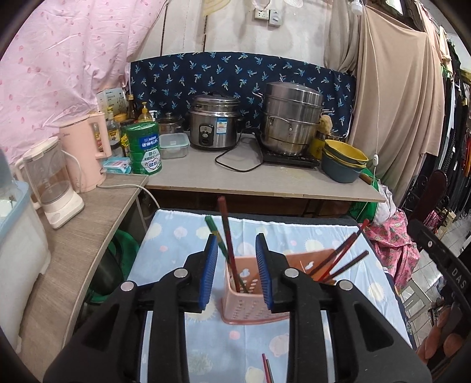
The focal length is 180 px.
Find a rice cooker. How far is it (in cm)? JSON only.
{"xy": [213, 122], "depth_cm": 76.9}
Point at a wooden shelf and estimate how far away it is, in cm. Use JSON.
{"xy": [88, 235], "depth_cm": 33.0}
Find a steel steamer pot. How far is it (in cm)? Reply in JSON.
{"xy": [290, 117], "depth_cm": 68.7}
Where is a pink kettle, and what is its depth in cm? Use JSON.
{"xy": [85, 150], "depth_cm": 41.3}
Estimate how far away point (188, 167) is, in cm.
70.8
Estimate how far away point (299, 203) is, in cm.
80.1
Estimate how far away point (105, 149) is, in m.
0.463
